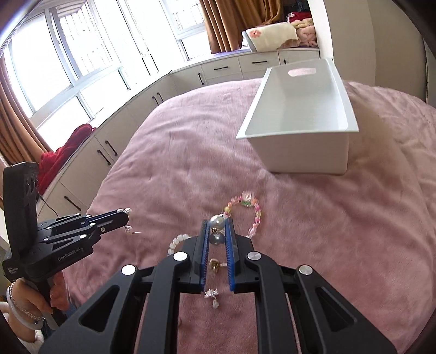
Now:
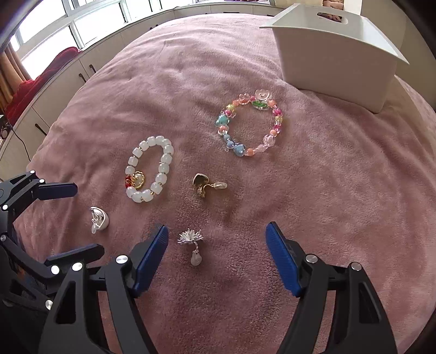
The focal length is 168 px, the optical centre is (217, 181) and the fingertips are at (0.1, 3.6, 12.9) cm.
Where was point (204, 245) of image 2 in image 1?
[219, 297]
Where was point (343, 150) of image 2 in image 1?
[306, 225]
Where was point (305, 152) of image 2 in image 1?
[275, 235]
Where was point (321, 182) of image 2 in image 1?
[285, 254]
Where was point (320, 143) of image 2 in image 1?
[288, 225]
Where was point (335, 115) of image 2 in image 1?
[303, 194]
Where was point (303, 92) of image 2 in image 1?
[279, 178]
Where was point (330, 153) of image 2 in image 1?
[294, 231]
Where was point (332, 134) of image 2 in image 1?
[298, 214]
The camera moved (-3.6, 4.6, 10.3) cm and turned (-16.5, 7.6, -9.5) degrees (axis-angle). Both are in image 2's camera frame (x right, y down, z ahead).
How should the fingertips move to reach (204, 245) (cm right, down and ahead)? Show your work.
In image 1: (219, 297)
Lens distortion: too large to triangulate
Depth ~ 12.1 cm
Right of the camera ~ -1.0 cm
Down from the camera ~ 4.9 cm
From the fingertips = (right, down, depth) - fingertips = (-1.0, 4.9, 12.1) - (0.1, 3.6, 12.9) = (-1.1, 1.3, -0.8) cm
Is that point where the fingertips would close? yes
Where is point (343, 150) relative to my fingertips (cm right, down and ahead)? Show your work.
In image 1: (306, 225)
Lens distortion: too large to triangulate
Depth ~ 12.9 cm
Right of the camera ~ 12.3 cm
Down from the camera ~ -3.0 cm
From the fingertips = (right, down, depth) - fingertips = (12.3, -3.0, 12.9) - (0.1, 3.6, 12.9) = (12.2, -6.6, 0.0) cm
Is that point where the fingertips would close? no
